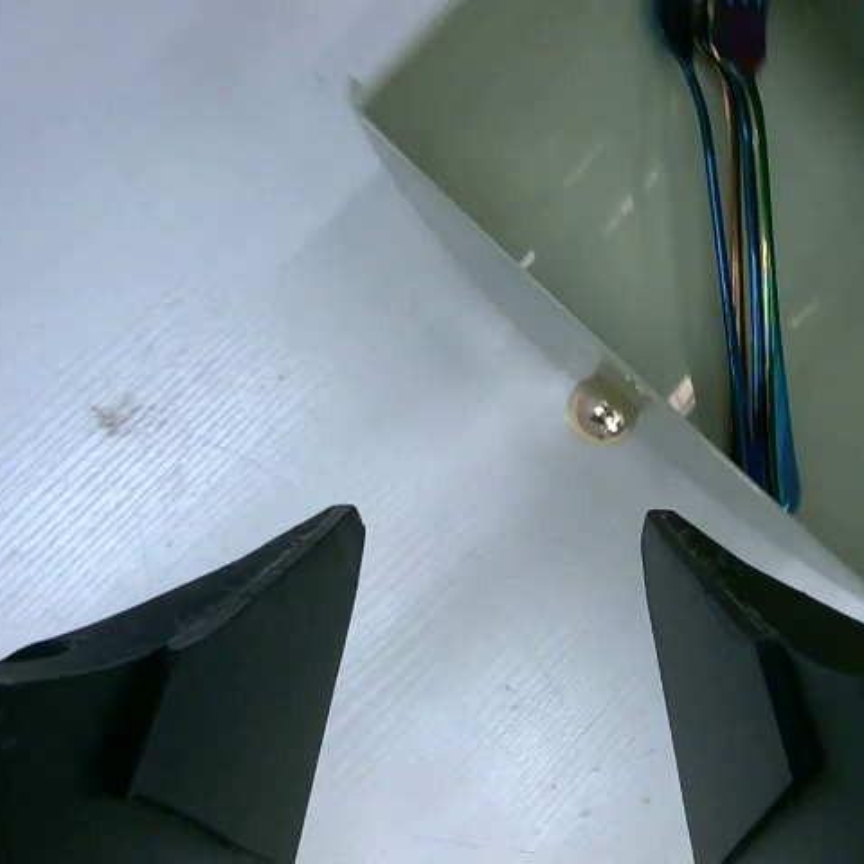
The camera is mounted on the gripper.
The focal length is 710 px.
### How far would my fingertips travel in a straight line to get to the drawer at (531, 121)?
Approx. 18.3 cm

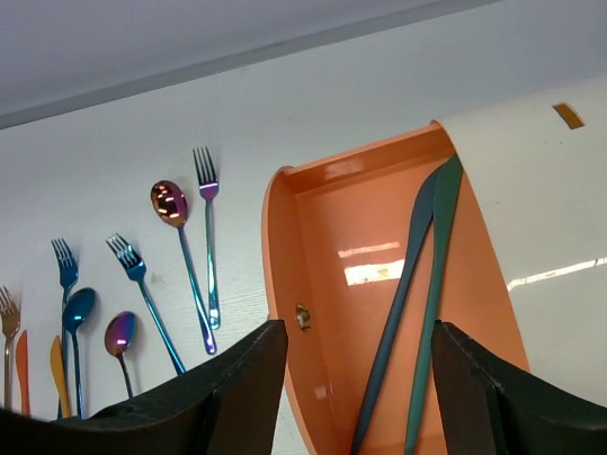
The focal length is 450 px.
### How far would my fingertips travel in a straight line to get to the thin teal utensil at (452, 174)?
Approx. 15.8 cm

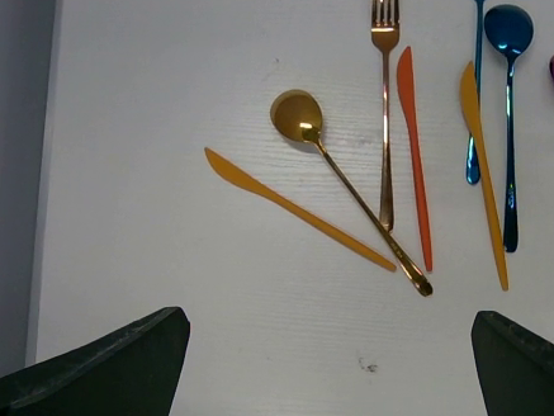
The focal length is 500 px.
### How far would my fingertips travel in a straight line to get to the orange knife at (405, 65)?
Approx. 32.2 cm

